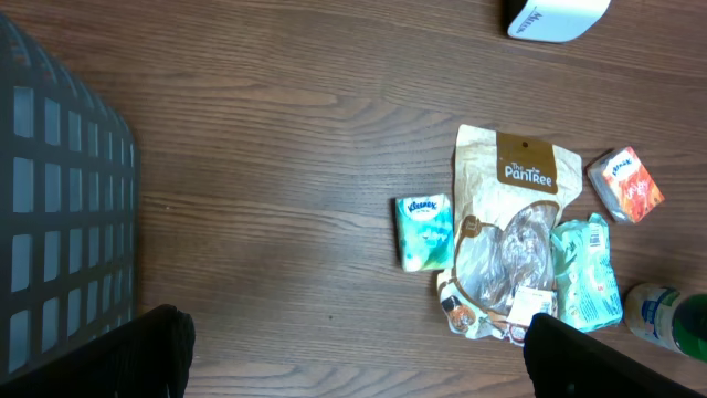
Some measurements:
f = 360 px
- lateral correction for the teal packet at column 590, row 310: Right.
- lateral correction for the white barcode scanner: Right.
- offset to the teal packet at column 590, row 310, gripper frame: 25.5 cm to the right, 20.5 cm down, 22.4 cm forward.
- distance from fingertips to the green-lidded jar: 44.3 cm.
